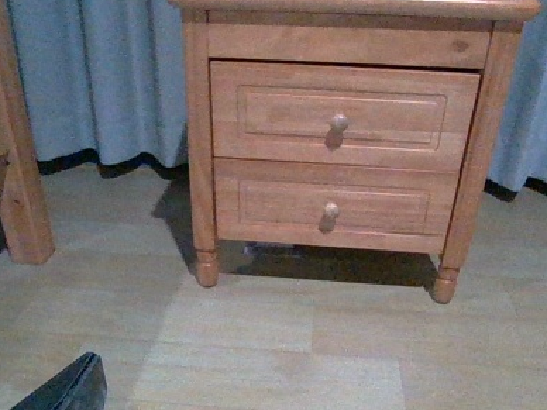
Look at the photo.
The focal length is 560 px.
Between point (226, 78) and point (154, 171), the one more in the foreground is point (226, 78).
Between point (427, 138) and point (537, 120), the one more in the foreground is point (427, 138).
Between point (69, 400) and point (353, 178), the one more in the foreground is point (69, 400).
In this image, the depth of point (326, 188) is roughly 35.1 inches.
